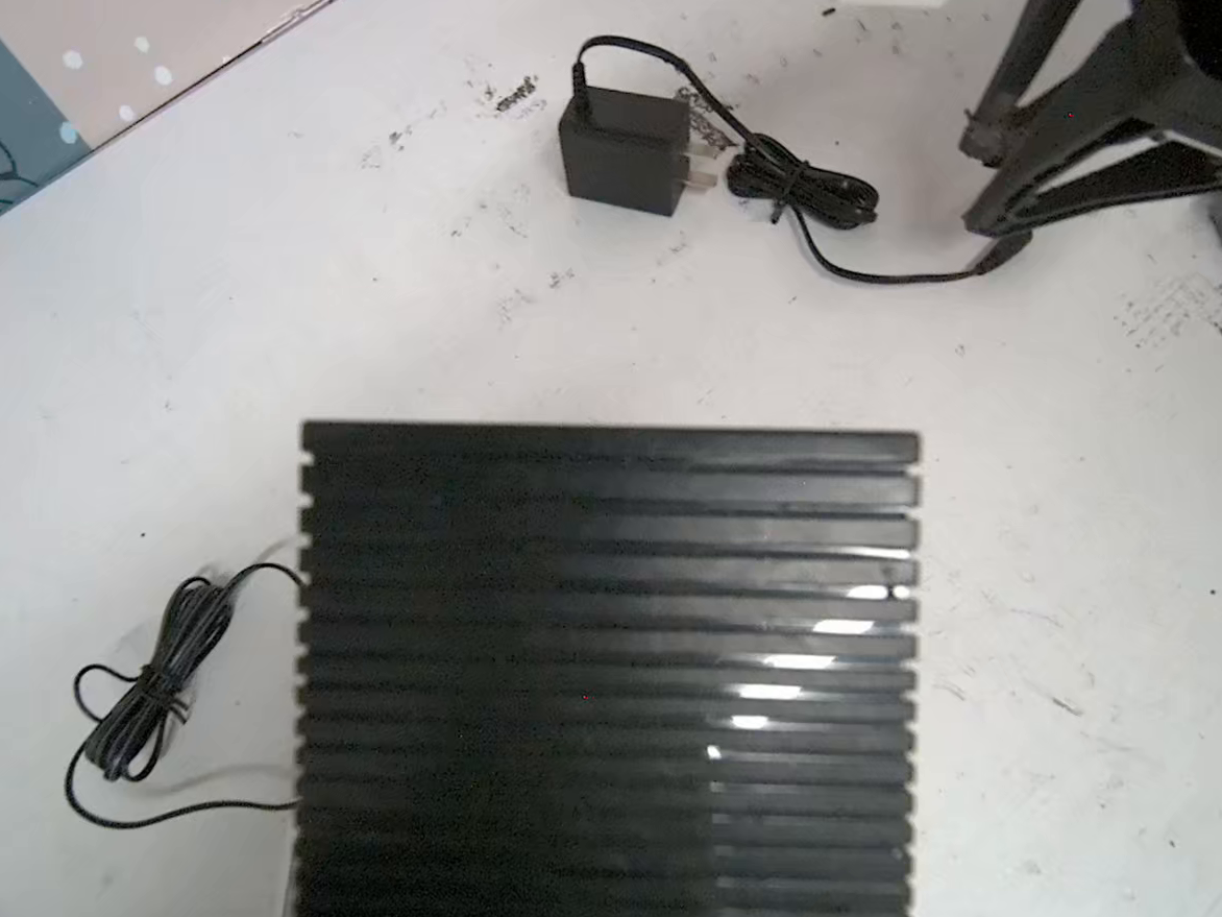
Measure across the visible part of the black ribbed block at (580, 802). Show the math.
True span ≈ 6.1 cm
Edge pixels: (302, 797), (908, 808)
Span in pixels = √((908 − 302)² + (808 − 797)²) = 606 px
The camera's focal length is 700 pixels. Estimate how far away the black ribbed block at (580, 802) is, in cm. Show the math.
Depth = focal length × true span / span in pixels = 700 × 6.1 / 606 = 7.0 cm
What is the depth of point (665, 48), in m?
0.34
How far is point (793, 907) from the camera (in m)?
0.07
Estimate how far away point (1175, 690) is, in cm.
20.7
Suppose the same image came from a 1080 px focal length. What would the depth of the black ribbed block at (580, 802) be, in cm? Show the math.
Depth = focal length × true span / span in pixels = 1080 × 6.1 / 606 = 10.9 cm
